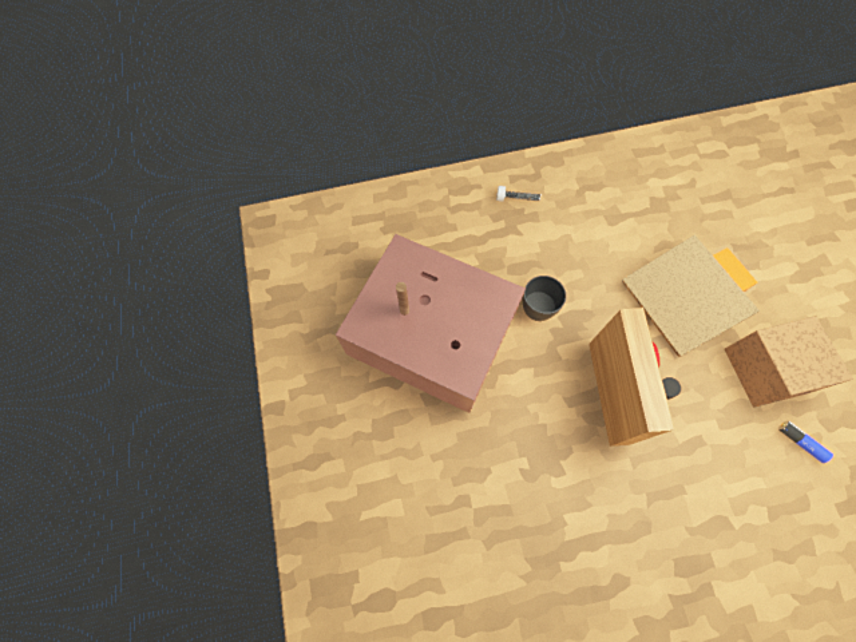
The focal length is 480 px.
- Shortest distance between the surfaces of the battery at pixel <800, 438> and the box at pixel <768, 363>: 2 cm
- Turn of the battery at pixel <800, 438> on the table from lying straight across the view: 44 deg
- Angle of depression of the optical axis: 68 deg
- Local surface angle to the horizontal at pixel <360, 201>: 0 deg
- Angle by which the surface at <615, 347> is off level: 90 deg
